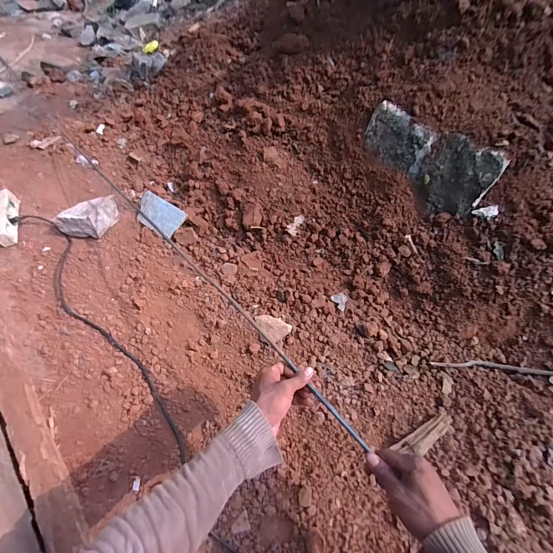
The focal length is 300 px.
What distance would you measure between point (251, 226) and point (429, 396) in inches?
23.91

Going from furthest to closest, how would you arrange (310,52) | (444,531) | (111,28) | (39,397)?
1. (111,28)
2. (310,52)
3. (39,397)
4. (444,531)

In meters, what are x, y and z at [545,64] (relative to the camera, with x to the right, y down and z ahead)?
(0.754, -0.595, 0.851)

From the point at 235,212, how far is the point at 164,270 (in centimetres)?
26.5

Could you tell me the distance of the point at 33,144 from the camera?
3.838 ft

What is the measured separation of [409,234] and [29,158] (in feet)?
4.497

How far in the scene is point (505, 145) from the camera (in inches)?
28.55

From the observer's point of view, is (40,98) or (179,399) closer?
(179,399)

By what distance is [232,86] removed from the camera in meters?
1.108

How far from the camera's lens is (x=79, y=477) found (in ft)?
1.904

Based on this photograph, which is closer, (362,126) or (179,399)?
(179,399)

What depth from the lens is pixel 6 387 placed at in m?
0.643

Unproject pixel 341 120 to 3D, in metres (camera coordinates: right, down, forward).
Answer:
(0.192, -0.459, 0.895)

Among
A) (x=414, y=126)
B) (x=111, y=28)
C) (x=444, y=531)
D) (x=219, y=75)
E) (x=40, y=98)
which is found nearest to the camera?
(x=444, y=531)

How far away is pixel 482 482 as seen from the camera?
548 mm

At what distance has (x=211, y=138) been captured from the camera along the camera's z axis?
103.0cm

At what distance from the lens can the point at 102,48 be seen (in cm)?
163.1

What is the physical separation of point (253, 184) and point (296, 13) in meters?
0.674

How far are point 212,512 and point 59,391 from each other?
0.505 metres

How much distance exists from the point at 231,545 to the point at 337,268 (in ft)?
2.025

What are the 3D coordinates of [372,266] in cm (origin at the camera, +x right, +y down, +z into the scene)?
(25.2, -2.7, 79.4)

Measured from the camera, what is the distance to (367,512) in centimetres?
53.8

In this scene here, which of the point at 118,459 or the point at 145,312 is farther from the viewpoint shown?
the point at 145,312
